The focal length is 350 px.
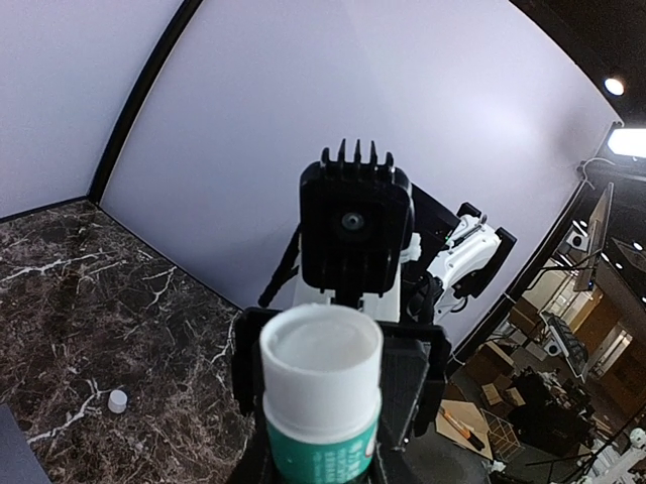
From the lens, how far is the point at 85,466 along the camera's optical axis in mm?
273

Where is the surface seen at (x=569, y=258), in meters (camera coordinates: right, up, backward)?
(0.624, -0.037, -0.688)

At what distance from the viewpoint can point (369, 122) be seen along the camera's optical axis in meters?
0.689

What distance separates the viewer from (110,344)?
1.471 ft

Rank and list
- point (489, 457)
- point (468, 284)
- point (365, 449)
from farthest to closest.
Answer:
point (489, 457)
point (468, 284)
point (365, 449)

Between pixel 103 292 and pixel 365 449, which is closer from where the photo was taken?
pixel 365 449

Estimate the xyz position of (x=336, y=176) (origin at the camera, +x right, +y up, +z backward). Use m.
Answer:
(0.007, 0.022, -0.115)

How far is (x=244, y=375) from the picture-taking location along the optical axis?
6.44 inches

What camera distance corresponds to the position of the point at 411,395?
0.402 ft

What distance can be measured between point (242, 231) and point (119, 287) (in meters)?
0.311

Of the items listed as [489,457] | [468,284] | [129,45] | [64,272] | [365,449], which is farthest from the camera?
[489,457]

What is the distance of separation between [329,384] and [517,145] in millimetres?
790

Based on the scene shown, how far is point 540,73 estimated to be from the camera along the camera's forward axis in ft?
1.978

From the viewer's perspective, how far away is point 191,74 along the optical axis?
0.700 m

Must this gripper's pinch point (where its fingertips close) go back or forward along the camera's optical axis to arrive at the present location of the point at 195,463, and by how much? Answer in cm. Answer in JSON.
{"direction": "back", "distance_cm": 2.9}

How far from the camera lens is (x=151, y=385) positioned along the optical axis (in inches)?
17.20

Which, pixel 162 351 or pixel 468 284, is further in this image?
pixel 162 351

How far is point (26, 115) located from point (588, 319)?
6232 millimetres

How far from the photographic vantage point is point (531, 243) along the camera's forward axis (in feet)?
2.337

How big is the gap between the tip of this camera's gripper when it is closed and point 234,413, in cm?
46.5

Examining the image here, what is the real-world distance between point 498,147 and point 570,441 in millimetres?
3924

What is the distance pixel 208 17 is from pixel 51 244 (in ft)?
1.960

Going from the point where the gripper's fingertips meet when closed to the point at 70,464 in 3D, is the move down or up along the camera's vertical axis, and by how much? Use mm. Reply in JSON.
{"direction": "down", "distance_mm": 191}

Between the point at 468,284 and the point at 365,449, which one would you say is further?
the point at 468,284

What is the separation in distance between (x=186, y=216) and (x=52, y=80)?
0.441m

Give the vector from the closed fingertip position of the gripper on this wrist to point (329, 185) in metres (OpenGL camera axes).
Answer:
(0.003, 0.074, -0.022)

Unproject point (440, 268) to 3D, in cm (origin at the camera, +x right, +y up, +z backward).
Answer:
(12.3, -2.5, -32.4)
